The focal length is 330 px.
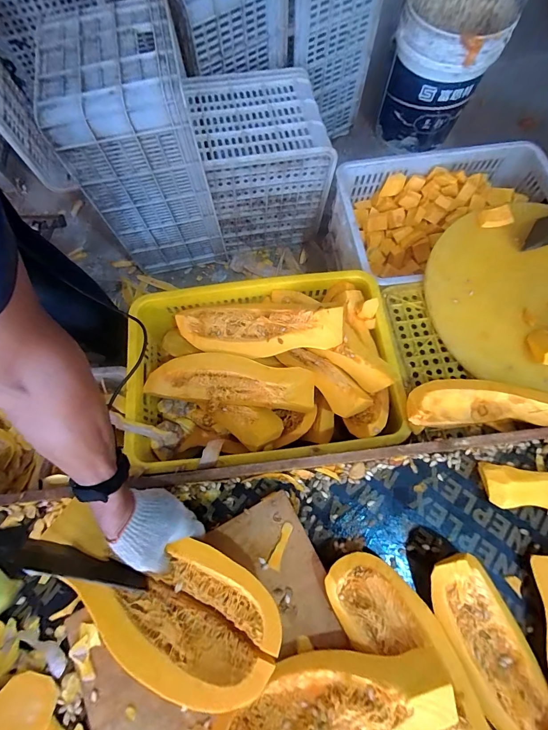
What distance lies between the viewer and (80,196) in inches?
44.08

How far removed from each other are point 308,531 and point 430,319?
0.462 meters

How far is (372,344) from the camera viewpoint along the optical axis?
2.143 feet

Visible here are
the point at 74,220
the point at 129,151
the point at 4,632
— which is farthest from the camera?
the point at 74,220

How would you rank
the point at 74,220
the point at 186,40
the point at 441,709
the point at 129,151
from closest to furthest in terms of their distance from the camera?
1. the point at 441,709
2. the point at 129,151
3. the point at 186,40
4. the point at 74,220

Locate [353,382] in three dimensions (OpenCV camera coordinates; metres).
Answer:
(0.158, 0.033, 0.655)

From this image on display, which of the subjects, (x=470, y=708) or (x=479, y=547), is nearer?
(x=470, y=708)

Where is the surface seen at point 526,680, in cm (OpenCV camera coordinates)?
(33.6, 41.8, 46.5)

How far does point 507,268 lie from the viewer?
0.677 meters

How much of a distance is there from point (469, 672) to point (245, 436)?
1.488 ft

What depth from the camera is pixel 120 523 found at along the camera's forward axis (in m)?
0.419

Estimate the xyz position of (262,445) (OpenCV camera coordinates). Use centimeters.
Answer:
(-2.4, 15.6, 65.5)

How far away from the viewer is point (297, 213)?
916 millimetres

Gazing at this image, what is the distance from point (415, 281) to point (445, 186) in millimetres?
319

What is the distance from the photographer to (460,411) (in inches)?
22.87

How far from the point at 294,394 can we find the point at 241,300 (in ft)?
0.850

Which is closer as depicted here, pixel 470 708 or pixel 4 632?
pixel 470 708

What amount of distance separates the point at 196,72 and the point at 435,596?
1165 mm

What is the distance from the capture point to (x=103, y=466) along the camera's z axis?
0.375m

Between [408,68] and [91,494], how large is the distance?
1.304m

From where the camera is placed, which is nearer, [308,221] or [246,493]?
[246,493]

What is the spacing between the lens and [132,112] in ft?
1.842

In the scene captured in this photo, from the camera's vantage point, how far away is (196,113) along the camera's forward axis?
74.9cm
